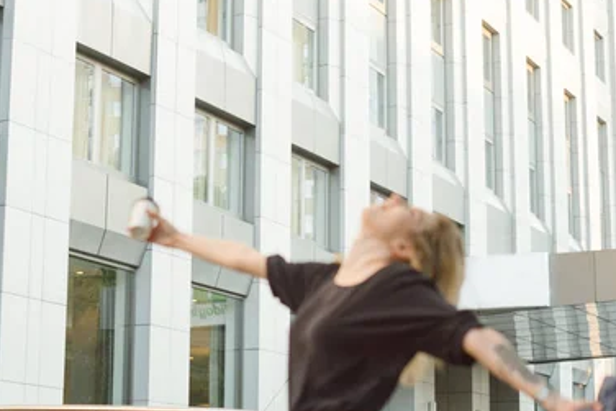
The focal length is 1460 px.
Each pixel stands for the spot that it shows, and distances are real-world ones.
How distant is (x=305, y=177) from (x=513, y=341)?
10621 millimetres

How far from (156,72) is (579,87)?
2412 centimetres

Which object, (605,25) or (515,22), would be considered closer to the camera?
(515,22)

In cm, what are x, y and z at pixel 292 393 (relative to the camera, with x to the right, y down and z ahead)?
(-5, 61, 475)

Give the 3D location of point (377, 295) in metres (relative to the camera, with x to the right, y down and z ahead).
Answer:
(0.23, 0.29, 4.72)

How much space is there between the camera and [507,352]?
4.28 meters

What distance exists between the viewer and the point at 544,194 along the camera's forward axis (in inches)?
1549

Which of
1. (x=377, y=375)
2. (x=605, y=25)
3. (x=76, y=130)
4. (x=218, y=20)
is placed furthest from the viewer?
(x=605, y=25)

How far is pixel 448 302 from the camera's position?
15.8 feet

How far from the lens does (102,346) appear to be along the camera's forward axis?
20386 mm

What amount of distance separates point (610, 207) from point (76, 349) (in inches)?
1156

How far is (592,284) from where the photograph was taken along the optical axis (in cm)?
2699

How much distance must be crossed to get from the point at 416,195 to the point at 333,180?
3.59 metres

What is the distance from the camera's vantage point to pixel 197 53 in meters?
22.9

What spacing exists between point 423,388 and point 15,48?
15.0m

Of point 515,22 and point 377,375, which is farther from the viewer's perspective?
point 515,22

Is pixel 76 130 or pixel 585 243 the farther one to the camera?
pixel 585 243

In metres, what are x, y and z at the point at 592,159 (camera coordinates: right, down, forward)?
(8.49, -1.37, 43.61)

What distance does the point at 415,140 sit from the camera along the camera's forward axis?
1213 inches

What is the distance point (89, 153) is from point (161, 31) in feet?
8.29

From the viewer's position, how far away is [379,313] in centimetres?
468

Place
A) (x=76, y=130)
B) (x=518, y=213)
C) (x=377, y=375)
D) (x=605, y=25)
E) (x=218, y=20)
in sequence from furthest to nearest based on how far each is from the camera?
(x=605, y=25), (x=518, y=213), (x=218, y=20), (x=76, y=130), (x=377, y=375)

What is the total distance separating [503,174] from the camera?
36558 millimetres
